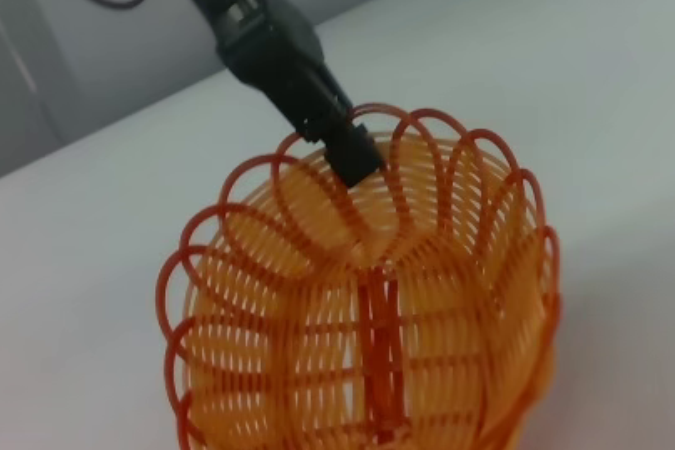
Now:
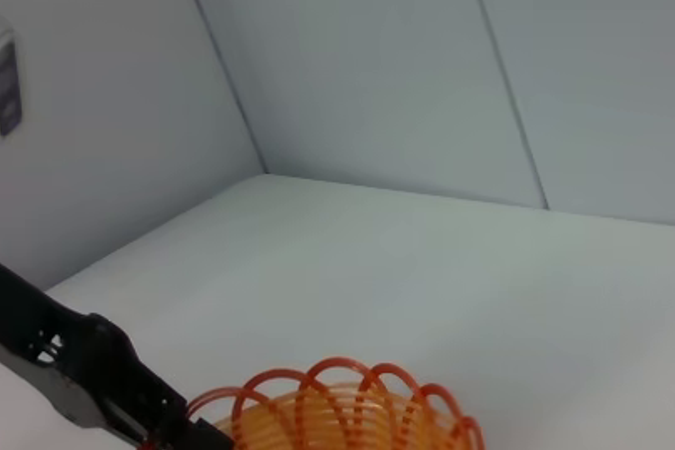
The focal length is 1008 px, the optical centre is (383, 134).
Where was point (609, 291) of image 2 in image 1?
out of view
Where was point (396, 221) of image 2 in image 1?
[637, 6]
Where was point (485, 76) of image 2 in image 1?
out of view
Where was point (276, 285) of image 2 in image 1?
[504, 61]
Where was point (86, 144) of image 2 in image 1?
out of view
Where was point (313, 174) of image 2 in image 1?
out of view
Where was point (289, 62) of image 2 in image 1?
out of view
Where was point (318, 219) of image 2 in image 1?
out of view
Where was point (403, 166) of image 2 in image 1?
out of view
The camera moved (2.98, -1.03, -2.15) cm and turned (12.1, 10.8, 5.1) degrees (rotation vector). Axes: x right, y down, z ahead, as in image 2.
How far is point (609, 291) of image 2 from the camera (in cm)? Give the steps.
Same point in image 1: out of view, so can't triangulate
Depth ~ 55.5 cm
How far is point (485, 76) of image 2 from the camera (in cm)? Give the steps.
Same point in image 1: out of view, so can't triangulate
Depth ~ 67.9 cm
